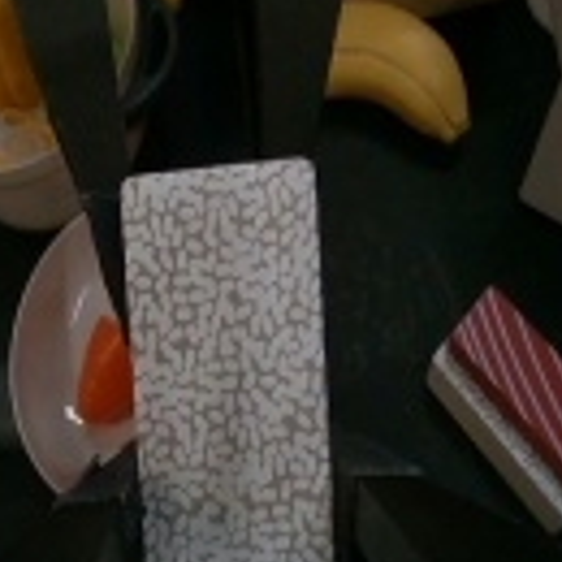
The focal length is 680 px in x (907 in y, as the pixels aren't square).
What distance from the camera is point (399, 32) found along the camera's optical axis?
0.973ft

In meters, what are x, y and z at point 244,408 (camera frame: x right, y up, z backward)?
(-0.007, -0.018, -0.124)

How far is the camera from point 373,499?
107mm

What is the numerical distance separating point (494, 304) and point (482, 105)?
3.78 inches

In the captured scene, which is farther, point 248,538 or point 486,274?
point 486,274

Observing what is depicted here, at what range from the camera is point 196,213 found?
124 millimetres

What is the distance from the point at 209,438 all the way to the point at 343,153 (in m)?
0.21

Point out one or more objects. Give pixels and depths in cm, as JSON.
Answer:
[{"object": "banana", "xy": [412, 71], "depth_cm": 29.4}, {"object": "speckled rice block", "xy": [226, 373], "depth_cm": 12.4}]

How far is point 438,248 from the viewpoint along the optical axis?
0.29 metres

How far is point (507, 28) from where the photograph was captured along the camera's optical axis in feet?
1.10

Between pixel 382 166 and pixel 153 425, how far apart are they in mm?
209

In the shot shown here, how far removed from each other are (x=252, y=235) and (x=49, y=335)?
7.56 inches

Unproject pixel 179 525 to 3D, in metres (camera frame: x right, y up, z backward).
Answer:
(-0.019, -0.034, -0.122)

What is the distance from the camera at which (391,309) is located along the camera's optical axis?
28.6 cm

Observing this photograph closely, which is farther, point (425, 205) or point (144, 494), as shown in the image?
point (425, 205)

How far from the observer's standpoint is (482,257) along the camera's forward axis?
29.2cm

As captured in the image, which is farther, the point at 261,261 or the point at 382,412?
the point at 382,412

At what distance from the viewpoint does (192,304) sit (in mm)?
124
